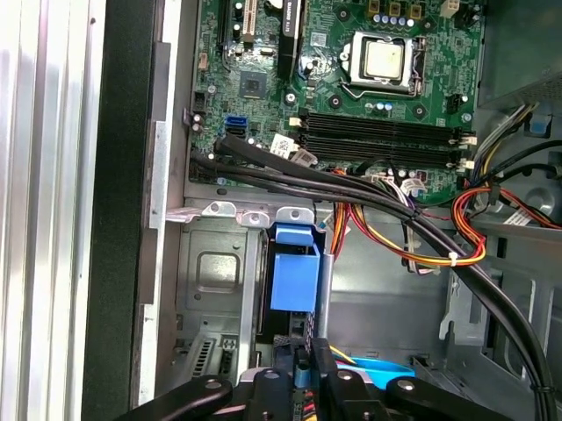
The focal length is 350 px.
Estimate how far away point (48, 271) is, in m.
0.30
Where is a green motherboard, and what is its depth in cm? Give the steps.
Position in the image: (239, 82)
Opposite edges: (196, 77), (477, 77)
Apparent size = 477 − 196 = 281 px
Physical size ≈ 24.7 cm
Depth = focal length × physical size ÷ apparent size = 350 × 24.7 ÷ 281 = 30.8 cm
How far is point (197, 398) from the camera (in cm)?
9.3
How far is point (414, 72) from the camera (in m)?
0.30
